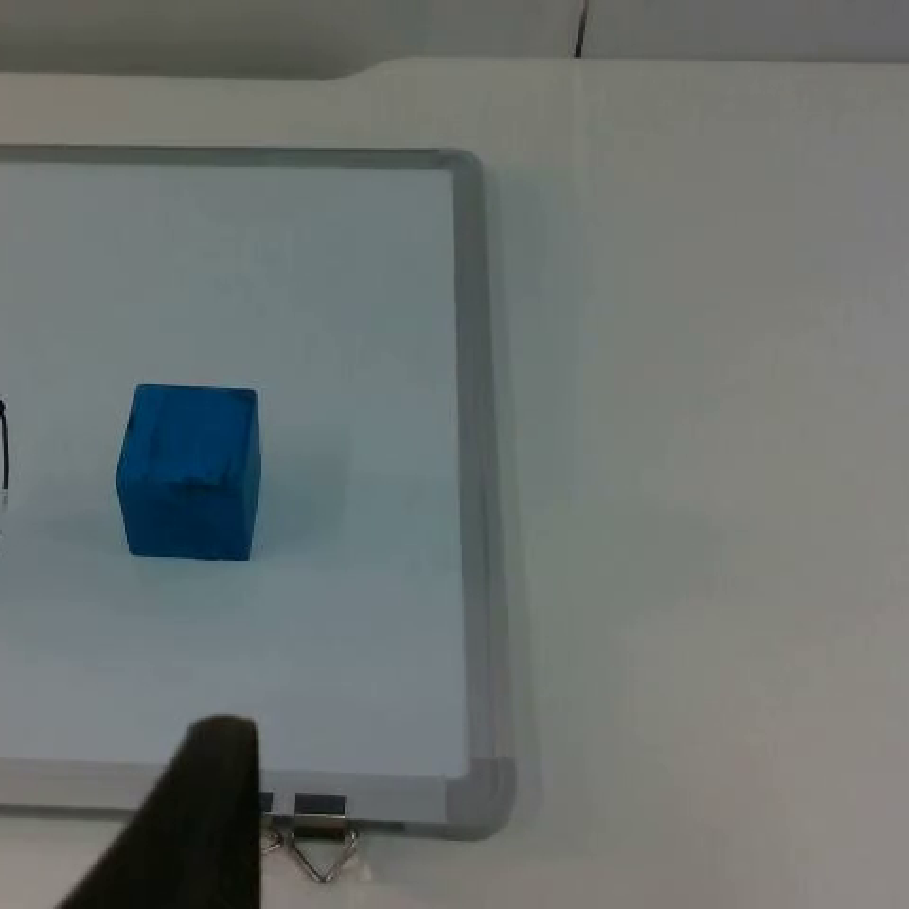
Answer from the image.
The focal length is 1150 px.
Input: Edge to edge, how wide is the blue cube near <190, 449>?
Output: 58 mm
